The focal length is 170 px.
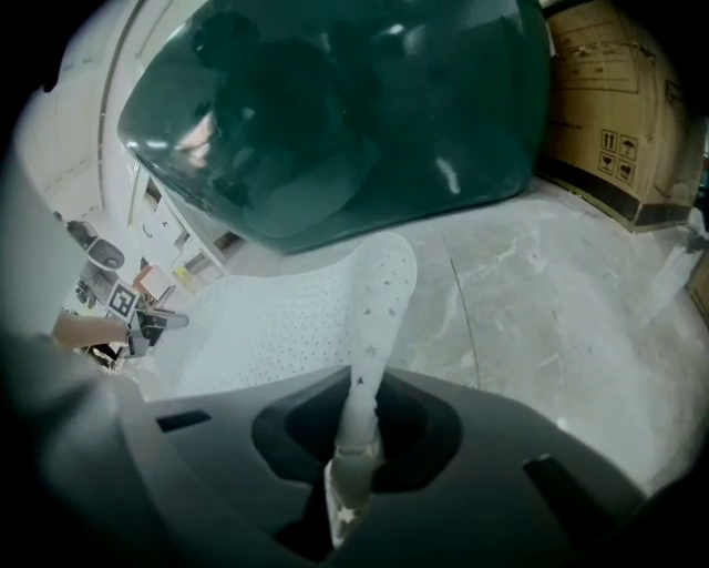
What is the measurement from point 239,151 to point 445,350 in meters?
0.434

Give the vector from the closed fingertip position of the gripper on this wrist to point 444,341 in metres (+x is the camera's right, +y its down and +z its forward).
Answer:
(0.094, 0.007, 0.050)

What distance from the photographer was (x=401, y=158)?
0.782ft

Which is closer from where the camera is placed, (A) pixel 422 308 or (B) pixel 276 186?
(A) pixel 422 308

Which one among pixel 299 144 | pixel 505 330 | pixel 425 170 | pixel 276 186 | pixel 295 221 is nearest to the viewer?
pixel 505 330

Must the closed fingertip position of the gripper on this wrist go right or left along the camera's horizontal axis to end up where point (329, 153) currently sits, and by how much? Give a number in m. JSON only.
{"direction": "left", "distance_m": 0.044}

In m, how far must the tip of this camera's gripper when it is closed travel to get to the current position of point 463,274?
0.187

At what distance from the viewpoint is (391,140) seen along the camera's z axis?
0.216 m

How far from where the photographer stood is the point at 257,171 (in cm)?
25.3

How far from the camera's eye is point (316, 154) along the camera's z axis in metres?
0.237

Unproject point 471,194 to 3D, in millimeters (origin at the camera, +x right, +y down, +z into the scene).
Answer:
(224, -177, 277)

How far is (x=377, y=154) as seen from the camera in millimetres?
237

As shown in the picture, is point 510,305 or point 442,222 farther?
point 442,222

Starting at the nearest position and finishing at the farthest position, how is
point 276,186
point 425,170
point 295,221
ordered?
point 425,170 → point 276,186 → point 295,221

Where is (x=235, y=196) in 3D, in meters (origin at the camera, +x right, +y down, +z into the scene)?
(-0.273, -0.188, 0.294)

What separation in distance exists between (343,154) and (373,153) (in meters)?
0.050

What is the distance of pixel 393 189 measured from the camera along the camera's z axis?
285 millimetres

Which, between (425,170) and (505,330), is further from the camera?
(425,170)

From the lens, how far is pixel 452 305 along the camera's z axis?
0.588ft

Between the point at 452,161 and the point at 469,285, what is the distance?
0.221 metres

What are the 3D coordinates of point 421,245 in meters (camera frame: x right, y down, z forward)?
(0.108, -0.065, 0.279)

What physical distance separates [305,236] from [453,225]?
329mm

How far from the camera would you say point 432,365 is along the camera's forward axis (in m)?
0.146

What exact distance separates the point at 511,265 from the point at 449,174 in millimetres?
192

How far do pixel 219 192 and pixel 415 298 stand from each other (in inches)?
17.68

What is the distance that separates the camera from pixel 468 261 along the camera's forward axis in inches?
8.56
